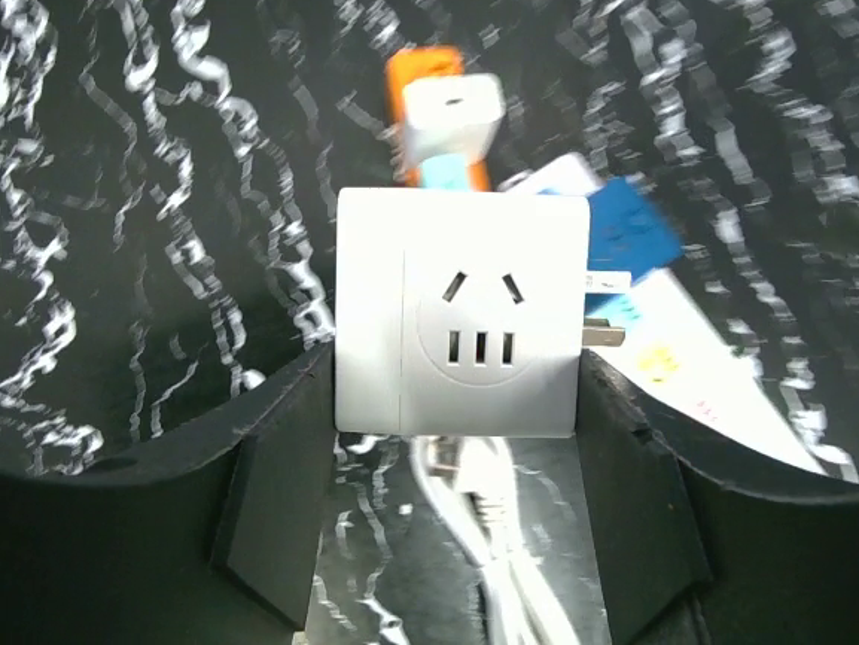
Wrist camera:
With the white cube adapter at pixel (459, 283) as reference, camera depth of the orange plug: farther.
Vertical direction of the orange plug from the white cube adapter in the frame: up
